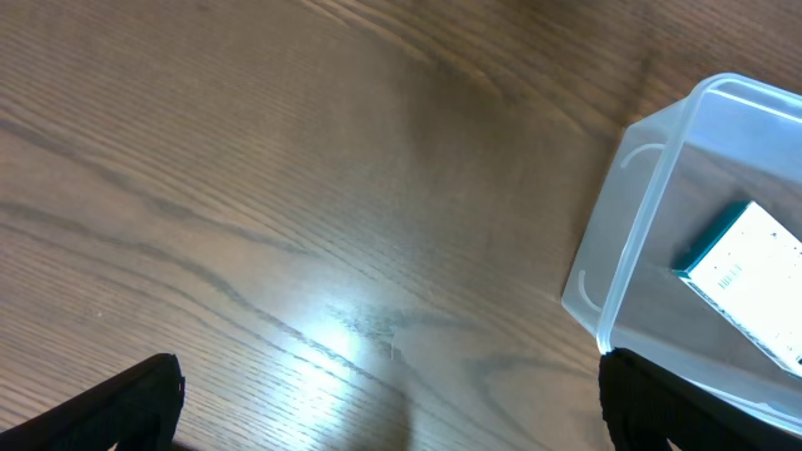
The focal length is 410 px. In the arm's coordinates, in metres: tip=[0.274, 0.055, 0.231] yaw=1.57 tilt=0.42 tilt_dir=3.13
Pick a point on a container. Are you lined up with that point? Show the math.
Container: at (708, 155)
Where the gripper would land: (400, 257)
Error right in the image ~ 0.251 m
Error up in the image ~ 0.086 m
Image right, in the arm's axes = (cos(yaw), sin(yaw)) = (cos(1.57), sin(1.57)) = (0.001, 1.000)
Image up, in the arm's axes = (-sin(yaw), cos(yaw)) = (-1.000, 0.001)
Move = error right * image right + error up * image up = 0.251 * (0.001, 1.000) + 0.086 * (-1.000, 0.001) = (-0.086, 0.251) m
New position = tip + move = (0.274, 0.055) + (-0.086, 0.251) = (0.188, 0.306) m
Length of the move = sqrt((-0.086)**2 + 0.251**2) = 0.265 m
Lined up (within 0.02 m)? 0.265 >= 0.02, so no
